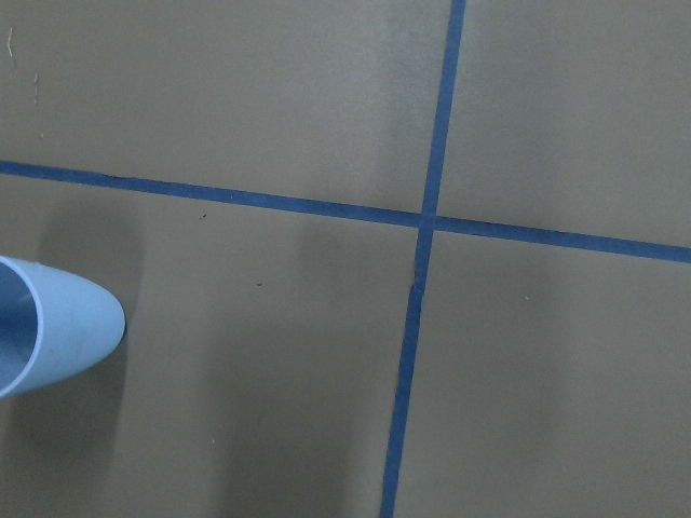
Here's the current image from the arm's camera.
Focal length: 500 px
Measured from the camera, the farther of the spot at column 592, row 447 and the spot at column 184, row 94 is the spot at column 184, row 94.
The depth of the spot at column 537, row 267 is 34.0cm.
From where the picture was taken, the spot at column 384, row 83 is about 36.3cm away.
